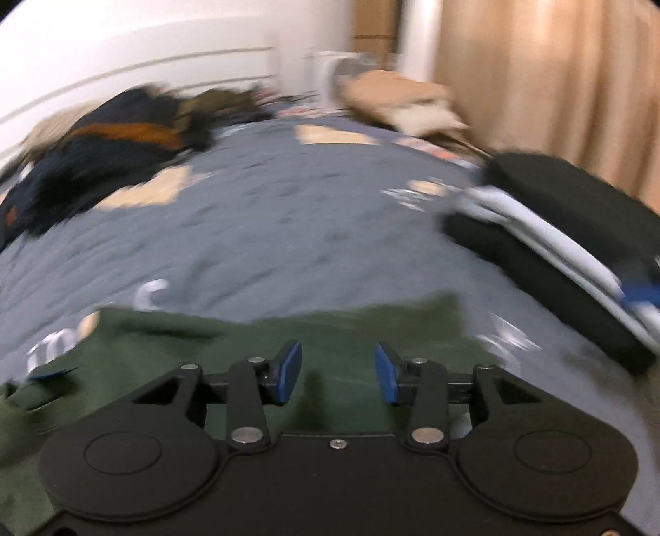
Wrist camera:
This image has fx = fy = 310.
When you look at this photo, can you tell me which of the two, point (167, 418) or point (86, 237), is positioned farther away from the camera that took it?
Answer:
Point (86, 237)
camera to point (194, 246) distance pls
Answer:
0.361 metres
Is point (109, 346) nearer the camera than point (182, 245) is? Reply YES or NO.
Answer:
YES
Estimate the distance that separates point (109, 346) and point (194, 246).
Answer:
0.179 metres
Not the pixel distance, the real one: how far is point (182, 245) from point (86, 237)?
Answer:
0.215 metres
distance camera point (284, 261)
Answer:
0.342 metres
